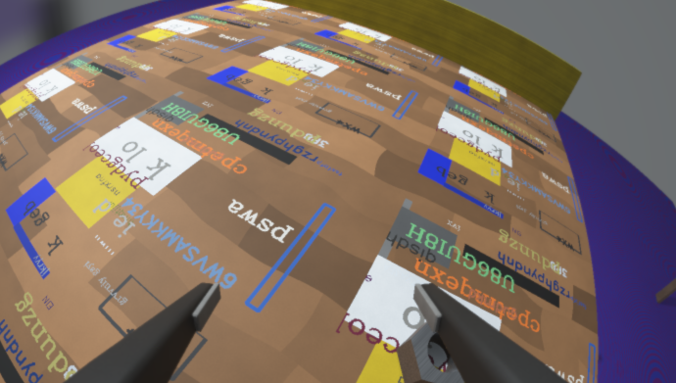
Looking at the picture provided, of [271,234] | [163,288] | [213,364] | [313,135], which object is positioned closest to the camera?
[213,364]

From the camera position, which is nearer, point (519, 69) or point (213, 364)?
point (213, 364)

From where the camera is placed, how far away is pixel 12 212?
142mm

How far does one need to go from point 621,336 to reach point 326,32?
2.171m

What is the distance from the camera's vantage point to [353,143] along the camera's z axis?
280 millimetres

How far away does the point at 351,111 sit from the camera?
32.1cm

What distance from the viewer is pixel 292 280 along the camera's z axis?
174mm

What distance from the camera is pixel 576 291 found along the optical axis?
0.212 metres

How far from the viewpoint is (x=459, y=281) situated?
0.198 meters

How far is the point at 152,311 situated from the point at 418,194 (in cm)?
21.2

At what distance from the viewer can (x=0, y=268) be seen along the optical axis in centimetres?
11.3

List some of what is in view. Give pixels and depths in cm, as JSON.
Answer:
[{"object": "nut", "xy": [421, 367], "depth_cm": 13.2}]

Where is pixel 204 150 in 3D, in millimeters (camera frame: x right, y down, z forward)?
(-109, -34, 234)

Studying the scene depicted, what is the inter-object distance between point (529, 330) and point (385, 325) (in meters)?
0.115

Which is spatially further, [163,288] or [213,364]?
[163,288]

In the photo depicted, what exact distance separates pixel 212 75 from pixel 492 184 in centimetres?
33.1

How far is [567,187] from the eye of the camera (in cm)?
33.0

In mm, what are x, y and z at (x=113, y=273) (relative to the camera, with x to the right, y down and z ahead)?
(-133, 49, 145)
